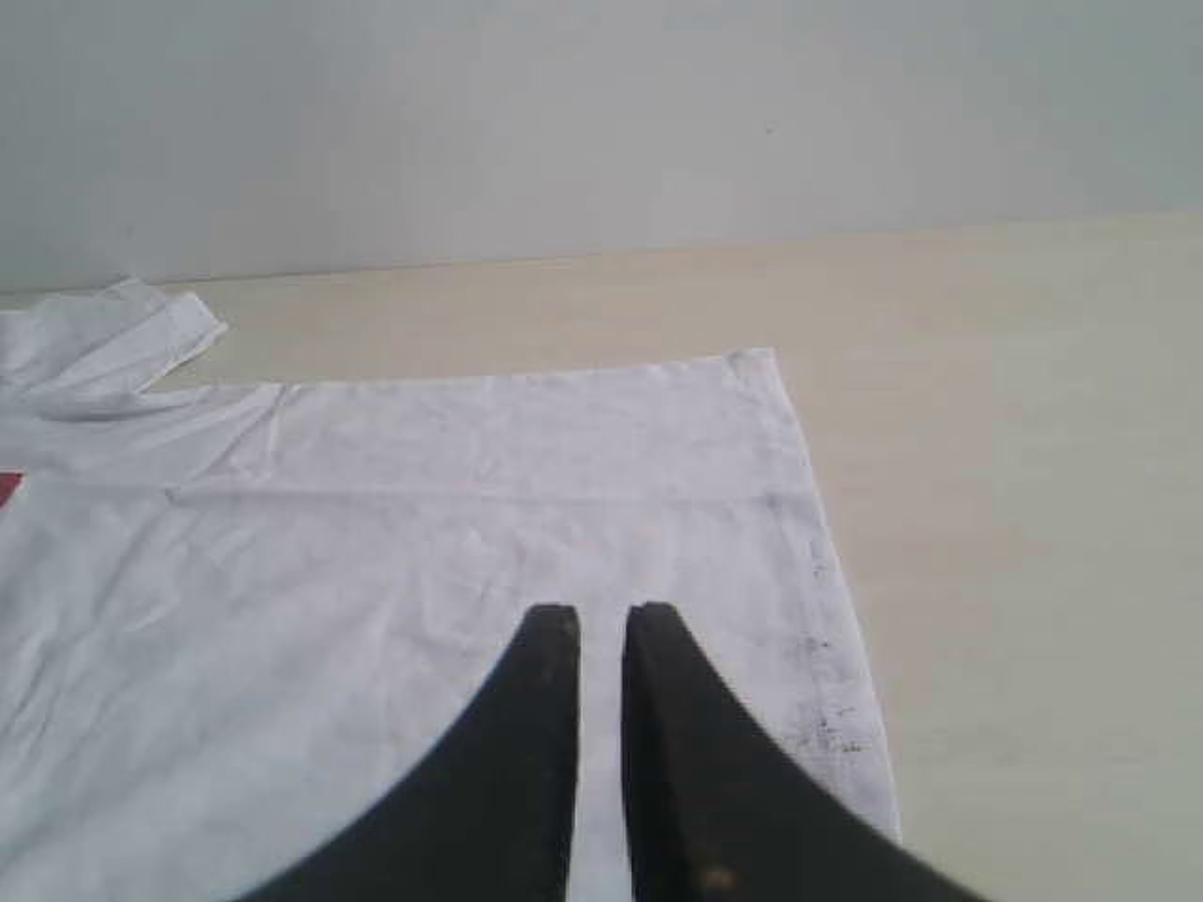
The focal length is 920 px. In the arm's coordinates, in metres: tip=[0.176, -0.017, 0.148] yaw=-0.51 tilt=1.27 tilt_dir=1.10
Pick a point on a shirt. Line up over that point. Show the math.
Shirt: pixel (435, 510)
Spot straight below the gripper: below the image
Offset right in the image ≈ -0.097 m
Offset up in the image ≈ 0.245 m
Image right, in the arm's axes = (cos(yaw), sin(yaw)) = (cos(-0.51), sin(-0.51)) = (0.873, -0.488)
Image up, in the arm's axes = (-sin(yaw), cos(yaw)) = (0.488, 0.873)
Move = offset right × image right + offset up × image up = -0.097 × (0.873, -0.488) + 0.245 × (0.488, 0.873) = (0.035, 0.261) m
Target = tip + move = (0.176, -0.017) + (0.035, 0.261) = (0.211, 0.244) m
Length of the move = √(0.035² + 0.261²) = 0.263 m
Lined up before the move (within 0.02 m)? 0.263 ≥ 0.02, so no
